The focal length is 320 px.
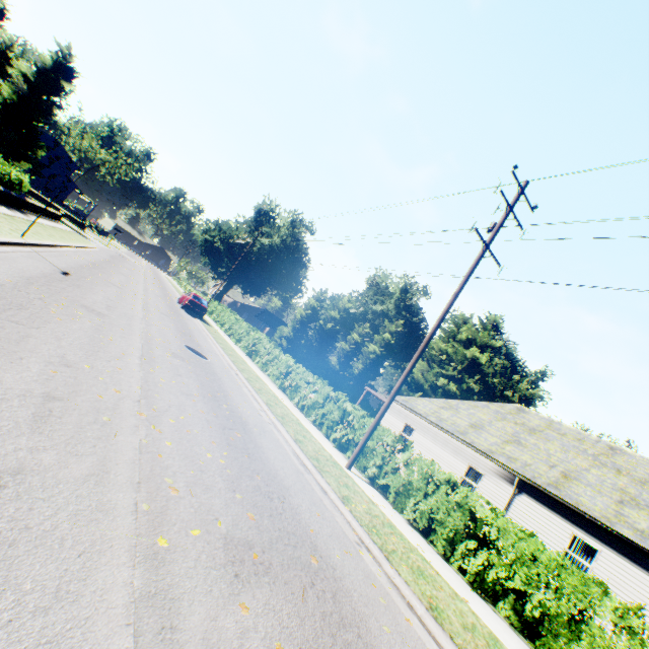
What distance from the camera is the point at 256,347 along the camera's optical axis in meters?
22.9

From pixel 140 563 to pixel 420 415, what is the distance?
20464 mm

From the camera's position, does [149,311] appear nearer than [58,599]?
No

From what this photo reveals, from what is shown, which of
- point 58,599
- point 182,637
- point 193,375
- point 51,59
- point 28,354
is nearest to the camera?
point 58,599

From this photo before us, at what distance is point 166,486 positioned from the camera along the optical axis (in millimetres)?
3969

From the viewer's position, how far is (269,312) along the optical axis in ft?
194

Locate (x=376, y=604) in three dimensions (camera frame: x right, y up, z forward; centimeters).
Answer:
(72, -386, 447)

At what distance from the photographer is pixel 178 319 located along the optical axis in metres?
19.1

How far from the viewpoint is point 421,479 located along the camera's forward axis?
9344mm

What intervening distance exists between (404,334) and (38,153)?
59876mm

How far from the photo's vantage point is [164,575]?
281 cm

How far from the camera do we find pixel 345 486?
330 inches

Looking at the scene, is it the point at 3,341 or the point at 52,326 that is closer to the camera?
the point at 3,341

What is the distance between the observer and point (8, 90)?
3459 centimetres

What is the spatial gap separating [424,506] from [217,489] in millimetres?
6399

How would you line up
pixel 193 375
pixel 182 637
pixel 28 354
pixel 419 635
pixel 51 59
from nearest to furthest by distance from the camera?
pixel 182 637
pixel 419 635
pixel 28 354
pixel 193 375
pixel 51 59

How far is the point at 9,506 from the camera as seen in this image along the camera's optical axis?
2.52 meters

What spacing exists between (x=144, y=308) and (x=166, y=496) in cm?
1326

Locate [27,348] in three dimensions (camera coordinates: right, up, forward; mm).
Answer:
(-4535, -364, 4961)

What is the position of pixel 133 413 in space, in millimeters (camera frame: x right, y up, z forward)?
(-3028, -1406, 5141)

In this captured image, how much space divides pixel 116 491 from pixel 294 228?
177 ft

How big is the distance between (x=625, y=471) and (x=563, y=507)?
15.3ft

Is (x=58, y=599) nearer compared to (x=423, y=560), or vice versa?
(x=58, y=599)
